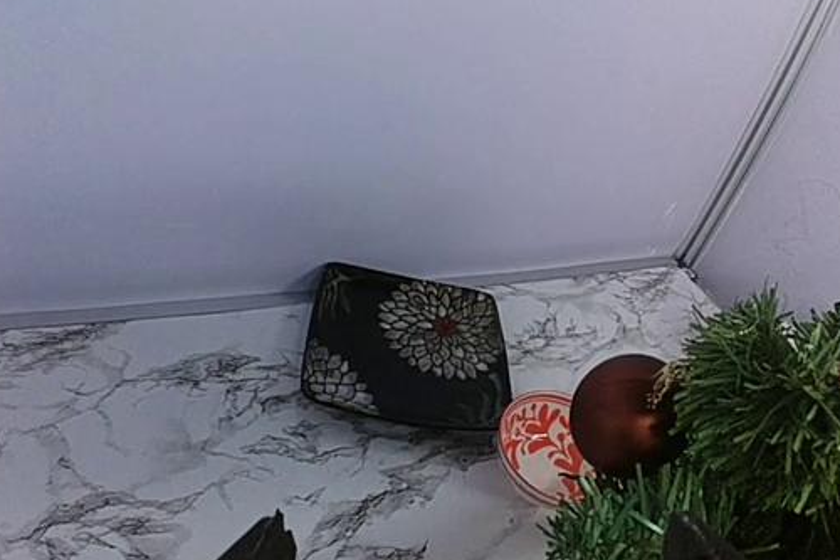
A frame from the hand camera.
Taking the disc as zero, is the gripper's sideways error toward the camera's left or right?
left
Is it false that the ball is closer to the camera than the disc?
no
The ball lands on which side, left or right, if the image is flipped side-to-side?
left
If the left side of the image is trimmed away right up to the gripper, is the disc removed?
no
